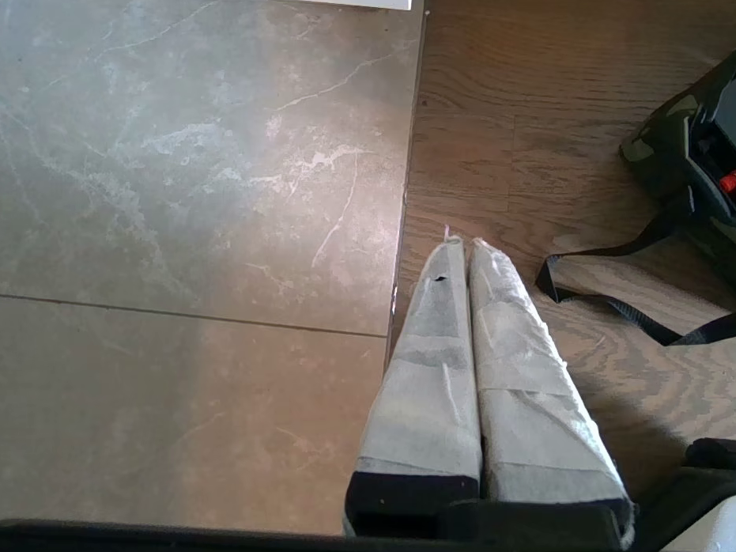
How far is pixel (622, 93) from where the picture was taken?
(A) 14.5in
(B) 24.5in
(B) 24.5in
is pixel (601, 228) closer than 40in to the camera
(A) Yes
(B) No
(A) Yes
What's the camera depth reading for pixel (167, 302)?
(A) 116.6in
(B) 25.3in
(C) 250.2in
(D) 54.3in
(B) 25.3in
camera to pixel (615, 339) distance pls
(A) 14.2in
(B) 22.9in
(B) 22.9in
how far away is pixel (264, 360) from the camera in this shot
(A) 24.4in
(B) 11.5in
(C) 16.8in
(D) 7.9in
(A) 24.4in
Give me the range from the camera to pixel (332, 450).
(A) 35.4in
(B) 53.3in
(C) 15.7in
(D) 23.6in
(D) 23.6in
